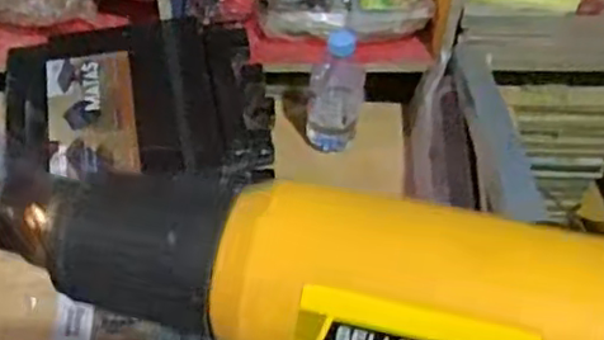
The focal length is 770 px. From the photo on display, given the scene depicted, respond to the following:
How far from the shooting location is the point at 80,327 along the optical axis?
2.326ft

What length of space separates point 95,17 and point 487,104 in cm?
45.4

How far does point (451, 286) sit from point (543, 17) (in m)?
0.618

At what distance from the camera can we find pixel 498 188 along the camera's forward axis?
70.2cm

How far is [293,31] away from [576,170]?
0.398m

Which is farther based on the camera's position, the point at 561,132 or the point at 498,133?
the point at 561,132

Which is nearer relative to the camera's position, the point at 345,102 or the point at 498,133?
the point at 498,133

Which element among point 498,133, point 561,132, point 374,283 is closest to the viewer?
point 374,283

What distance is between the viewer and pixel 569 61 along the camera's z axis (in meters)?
0.849

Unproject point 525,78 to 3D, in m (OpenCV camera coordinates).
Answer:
(0.240, -0.098, 0.873)

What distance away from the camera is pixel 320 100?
31.94 inches

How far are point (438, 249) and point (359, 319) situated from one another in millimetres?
33

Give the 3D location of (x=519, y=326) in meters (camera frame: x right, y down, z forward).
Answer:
(0.065, 0.047, 0.235)

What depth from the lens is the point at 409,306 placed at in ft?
0.797

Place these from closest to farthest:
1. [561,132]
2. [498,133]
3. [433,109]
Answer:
[498,133], [433,109], [561,132]

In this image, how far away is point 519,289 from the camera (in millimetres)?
240

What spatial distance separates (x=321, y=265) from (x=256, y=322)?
29mm

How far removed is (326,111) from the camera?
2.662 ft

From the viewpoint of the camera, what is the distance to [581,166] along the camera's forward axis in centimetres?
98.8

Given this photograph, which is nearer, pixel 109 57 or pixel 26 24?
pixel 109 57

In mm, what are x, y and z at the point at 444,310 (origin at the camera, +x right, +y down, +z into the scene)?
(44, 44, 241)

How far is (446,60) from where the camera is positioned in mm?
808

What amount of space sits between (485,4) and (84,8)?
0.438 m
